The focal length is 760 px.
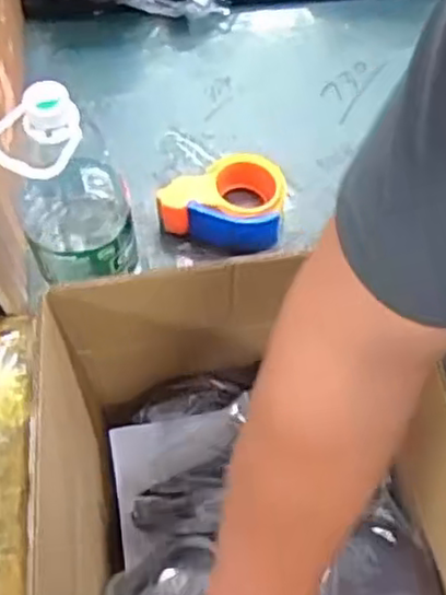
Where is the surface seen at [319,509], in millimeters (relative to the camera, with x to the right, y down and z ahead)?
(51, 110, 397)

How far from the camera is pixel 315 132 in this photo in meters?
0.939

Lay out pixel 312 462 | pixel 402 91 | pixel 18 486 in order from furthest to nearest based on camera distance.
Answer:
pixel 18 486, pixel 312 462, pixel 402 91

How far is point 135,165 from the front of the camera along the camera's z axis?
0.927 m

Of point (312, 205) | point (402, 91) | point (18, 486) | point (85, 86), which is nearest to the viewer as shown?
point (402, 91)

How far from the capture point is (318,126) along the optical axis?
0.947 meters

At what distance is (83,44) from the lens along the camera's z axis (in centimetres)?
102.2

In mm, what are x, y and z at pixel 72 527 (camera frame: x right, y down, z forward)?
(-139, 214, 727)

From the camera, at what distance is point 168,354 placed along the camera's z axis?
0.805 metres

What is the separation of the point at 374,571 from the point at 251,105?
587 millimetres

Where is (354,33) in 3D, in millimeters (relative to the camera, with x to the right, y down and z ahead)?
(181, -363, 1014)

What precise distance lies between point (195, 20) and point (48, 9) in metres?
0.205

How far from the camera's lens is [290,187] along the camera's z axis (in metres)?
0.896

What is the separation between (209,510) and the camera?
742 mm

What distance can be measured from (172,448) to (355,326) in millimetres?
482

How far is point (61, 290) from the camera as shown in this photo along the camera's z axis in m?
0.625

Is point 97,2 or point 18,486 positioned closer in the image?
point 18,486

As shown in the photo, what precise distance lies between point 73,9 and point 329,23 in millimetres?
351

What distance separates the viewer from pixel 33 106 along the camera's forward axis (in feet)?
1.873

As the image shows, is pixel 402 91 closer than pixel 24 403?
Yes

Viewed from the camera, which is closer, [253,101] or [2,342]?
[2,342]

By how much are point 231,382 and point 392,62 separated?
481mm
